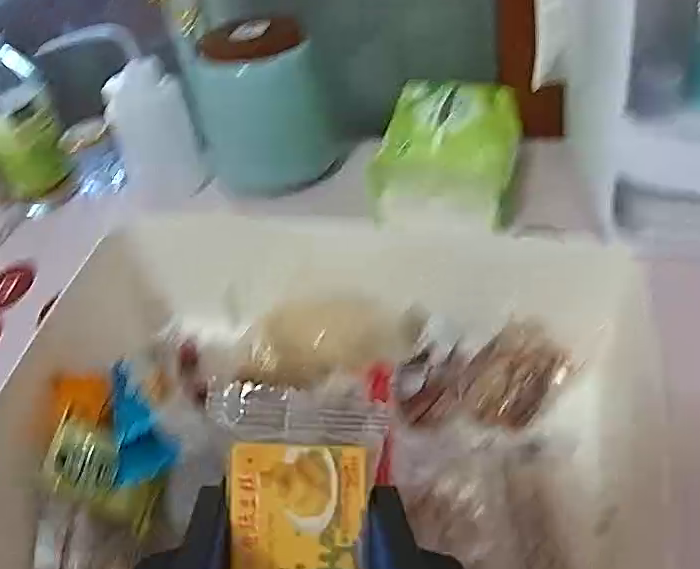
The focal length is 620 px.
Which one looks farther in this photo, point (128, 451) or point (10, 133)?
point (10, 133)

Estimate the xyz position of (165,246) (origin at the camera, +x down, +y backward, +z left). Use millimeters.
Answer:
(-25, -375, 116)

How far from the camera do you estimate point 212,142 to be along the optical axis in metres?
0.513

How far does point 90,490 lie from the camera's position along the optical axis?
0.865 ft

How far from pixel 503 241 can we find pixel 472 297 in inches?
1.70

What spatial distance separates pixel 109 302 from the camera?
0.360 meters

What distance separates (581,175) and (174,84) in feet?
1.119

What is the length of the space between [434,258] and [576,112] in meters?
0.210

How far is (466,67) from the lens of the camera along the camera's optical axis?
564mm

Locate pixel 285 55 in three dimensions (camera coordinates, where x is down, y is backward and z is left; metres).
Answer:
(-0.180, -0.454, 0.047)

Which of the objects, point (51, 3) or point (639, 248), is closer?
point (639, 248)

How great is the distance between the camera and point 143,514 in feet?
0.863

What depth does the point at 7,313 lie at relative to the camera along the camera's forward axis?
45.4cm

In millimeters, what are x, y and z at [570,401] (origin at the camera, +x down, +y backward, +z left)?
(66, -337, -130)

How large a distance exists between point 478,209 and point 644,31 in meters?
0.179

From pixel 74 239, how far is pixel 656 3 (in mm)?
500

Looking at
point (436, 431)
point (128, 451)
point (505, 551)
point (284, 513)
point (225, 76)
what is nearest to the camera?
point (284, 513)

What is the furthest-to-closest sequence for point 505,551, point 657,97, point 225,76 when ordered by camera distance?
point 225,76, point 657,97, point 505,551

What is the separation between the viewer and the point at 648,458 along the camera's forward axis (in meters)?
0.227

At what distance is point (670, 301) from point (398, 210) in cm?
21.3

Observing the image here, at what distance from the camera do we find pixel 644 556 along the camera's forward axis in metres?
0.202

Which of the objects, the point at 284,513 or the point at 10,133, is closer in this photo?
the point at 284,513

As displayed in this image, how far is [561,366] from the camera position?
0.336m
